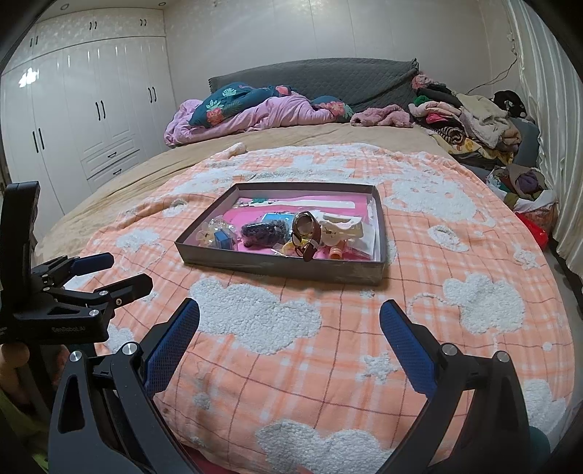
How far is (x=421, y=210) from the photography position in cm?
38.2

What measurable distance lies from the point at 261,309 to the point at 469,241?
0.349 m

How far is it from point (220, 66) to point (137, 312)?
9.081 ft

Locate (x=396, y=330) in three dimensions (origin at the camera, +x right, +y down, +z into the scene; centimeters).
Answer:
(5.1, 4.4, 9.2)

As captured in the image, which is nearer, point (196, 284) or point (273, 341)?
point (273, 341)

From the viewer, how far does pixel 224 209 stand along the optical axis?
1.469 feet

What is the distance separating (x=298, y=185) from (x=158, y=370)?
427mm

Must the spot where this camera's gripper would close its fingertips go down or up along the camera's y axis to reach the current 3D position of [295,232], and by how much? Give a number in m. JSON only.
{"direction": "up", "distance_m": 0.046}

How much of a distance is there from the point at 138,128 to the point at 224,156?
208.4 centimetres

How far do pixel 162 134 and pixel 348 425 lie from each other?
3.126 metres

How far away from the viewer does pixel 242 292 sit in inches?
11.15

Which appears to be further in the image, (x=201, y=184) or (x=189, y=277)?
(x=201, y=184)

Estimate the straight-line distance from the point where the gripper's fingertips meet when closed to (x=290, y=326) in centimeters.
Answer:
12.3

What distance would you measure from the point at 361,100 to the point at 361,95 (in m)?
0.044

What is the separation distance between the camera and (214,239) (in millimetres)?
333

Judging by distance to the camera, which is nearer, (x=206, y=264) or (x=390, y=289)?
(x=390, y=289)

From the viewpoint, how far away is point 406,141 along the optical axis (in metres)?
0.884

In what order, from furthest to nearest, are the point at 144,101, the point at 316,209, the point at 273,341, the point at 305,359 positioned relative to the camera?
the point at 144,101
the point at 316,209
the point at 273,341
the point at 305,359

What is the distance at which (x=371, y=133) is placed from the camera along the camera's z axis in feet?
3.439

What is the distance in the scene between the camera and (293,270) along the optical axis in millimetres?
277

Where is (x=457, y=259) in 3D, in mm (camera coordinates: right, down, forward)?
(251, 29, 265)

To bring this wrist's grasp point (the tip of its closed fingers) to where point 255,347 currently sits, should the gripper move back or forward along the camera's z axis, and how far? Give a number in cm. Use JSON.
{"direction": "forward", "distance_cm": 8.9}

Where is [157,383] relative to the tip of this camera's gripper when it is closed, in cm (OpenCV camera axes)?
(-5.2, 1.8, -6.8)

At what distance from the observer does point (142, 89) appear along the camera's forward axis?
1.769 meters

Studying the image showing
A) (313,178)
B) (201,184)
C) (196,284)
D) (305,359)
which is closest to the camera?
(305,359)

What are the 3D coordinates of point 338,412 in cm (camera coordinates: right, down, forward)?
(4.3, 15.4, 15.2)

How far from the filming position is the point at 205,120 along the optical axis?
140.1 cm
